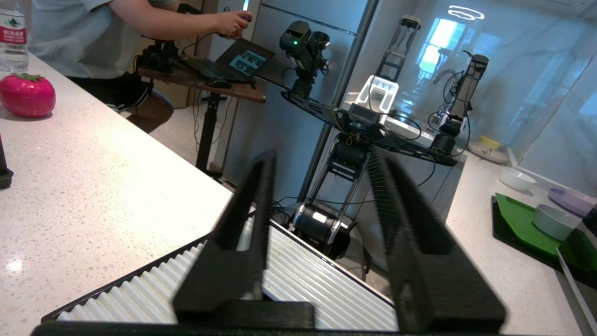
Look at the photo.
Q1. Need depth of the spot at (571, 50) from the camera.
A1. 54.5 inches

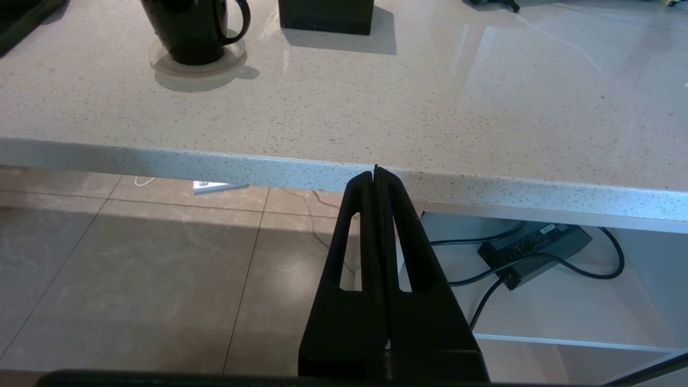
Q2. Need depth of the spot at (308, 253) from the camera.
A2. 49.7 inches

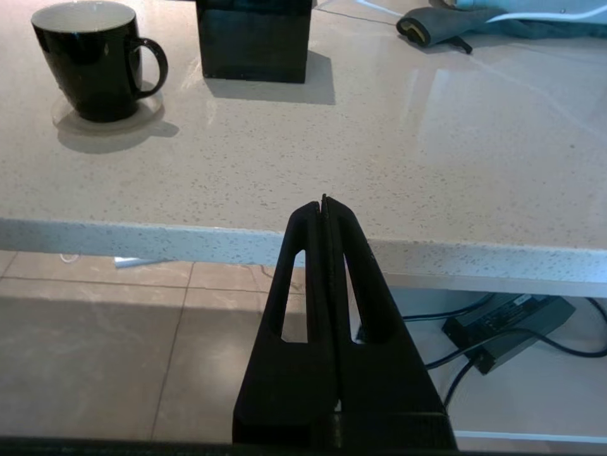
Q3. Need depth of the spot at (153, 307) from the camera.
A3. 50.6 inches

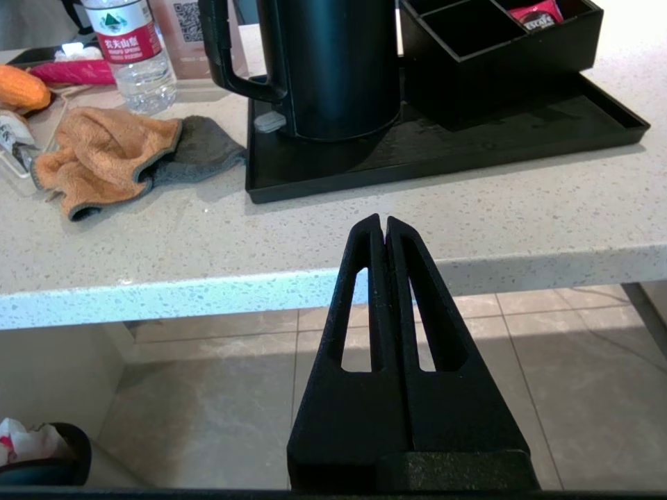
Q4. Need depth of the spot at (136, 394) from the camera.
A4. 52.6 inches

